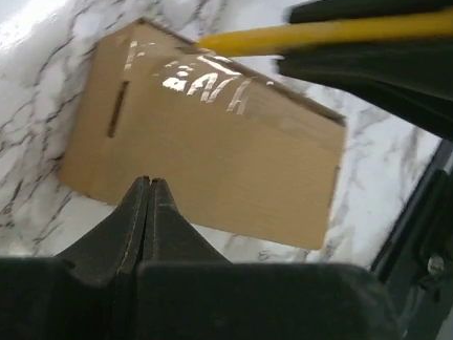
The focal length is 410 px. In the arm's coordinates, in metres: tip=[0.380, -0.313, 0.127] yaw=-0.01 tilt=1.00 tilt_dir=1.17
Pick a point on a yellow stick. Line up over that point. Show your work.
Yellow stick: at (451, 21)
Where the gripper would land: (85, 174)
Error right in the picture ≈ 0.060 m
Error up in the picture ≈ 0.052 m
Picture right, in the arm's axes = (cos(yaw), sin(yaw)) = (cos(-0.01), sin(-0.01)) = (1.000, -0.010)
Picture up, in the arm's axes = (-sin(yaw), cos(yaw)) = (0.010, 1.000)
Move = error right × picture right + error up × picture up = 0.060 × (1.000, -0.010) + 0.052 × (0.010, 1.000) = (0.061, 0.051) m
New position = tip + move = (0.380, -0.313) + (0.061, 0.051) = (0.441, -0.262) m
Length of the move = √(0.061² + 0.051²) = 0.080 m
Lined up already (within 0.02 m)? 0.080 ≥ 0.02, so no
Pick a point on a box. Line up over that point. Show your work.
Box: at (245, 151)
Where the gripper would land: (85, 174)
Error right in the picture ≈ 0.097 m
Error up in the picture ≈ 0.011 m
Picture right, in the arm's axes = (cos(yaw), sin(yaw)) = (cos(-0.01), sin(-0.01)) = (1.000, -0.010)
Picture up, in the arm's axes = (-sin(yaw), cos(yaw)) = (0.010, 1.000)
Move = error right × picture right + error up × picture up = 0.097 × (1.000, -0.010) + 0.011 × (0.010, 1.000) = (0.097, 0.010) m
New position = tip + move = (0.380, -0.313) + (0.097, 0.010) = (0.477, -0.303) m
Length of the move = √(0.097² + 0.010²) = 0.098 m
Lined up already (within 0.02 m)? 0.098 ≥ 0.02, so no
